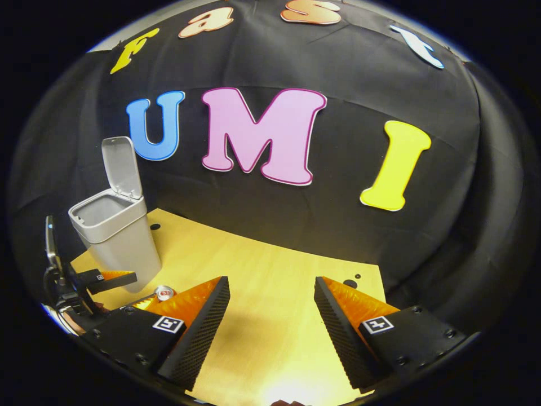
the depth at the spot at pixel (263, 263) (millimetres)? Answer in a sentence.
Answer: The estimated depth of the spot at pixel (263, 263) from the camera is 604 millimetres.
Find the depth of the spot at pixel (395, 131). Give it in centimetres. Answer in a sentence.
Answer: Seen from the camera, the spot at pixel (395, 131) lies at a depth of 34.5 centimetres.
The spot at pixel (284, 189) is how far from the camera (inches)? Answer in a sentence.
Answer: The spot at pixel (284, 189) lies at roughly 21.0 inches from the camera.
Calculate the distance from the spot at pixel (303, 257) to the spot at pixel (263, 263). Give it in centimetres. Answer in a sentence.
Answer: A string stretched from the spot at pixel (303, 257) to the spot at pixel (263, 263) would measure 15.7 centimetres.
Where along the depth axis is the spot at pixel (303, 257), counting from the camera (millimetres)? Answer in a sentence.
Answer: The distance from the camera to the spot at pixel (303, 257) is 649 millimetres.
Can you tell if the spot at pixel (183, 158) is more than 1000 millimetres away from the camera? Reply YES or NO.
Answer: NO.
